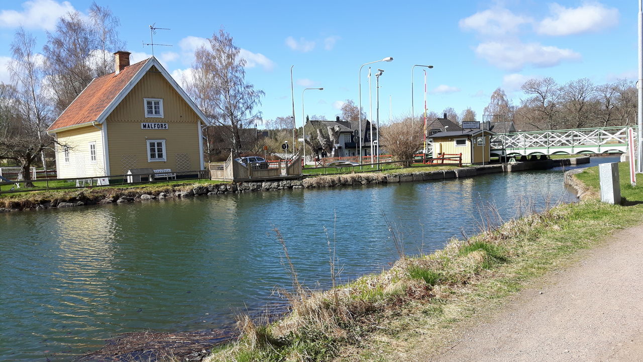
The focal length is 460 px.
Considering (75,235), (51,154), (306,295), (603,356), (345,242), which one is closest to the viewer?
(603,356)

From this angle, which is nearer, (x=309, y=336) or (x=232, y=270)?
(x=309, y=336)

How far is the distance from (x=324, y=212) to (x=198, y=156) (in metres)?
16.6

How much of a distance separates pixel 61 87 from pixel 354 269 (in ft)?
138

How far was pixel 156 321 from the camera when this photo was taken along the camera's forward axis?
25.0ft

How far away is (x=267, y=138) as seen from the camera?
253 feet

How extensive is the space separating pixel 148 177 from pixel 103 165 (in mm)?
2832

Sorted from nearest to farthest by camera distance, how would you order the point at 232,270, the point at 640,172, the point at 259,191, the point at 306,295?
the point at 306,295
the point at 232,270
the point at 640,172
the point at 259,191

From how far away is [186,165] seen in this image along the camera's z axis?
1267 inches

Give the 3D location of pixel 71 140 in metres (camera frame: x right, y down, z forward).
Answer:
(-17.57, -2.84, 32.41)

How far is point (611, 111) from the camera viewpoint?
71250mm

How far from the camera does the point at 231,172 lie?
30.0 metres

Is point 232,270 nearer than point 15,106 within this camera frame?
Yes

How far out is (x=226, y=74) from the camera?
47062 mm

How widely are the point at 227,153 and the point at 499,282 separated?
176 feet

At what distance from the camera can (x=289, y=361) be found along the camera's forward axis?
459cm

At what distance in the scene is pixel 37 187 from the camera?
2588cm

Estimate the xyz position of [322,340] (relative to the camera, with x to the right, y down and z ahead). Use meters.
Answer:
(0.01, 1.73, 5.03)

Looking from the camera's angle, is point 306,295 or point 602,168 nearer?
point 306,295

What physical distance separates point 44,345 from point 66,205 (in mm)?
19486

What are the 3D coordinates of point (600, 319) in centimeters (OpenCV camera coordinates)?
(299, 148, 495)

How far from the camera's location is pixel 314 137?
70.0 m

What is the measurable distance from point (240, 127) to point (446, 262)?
144 feet
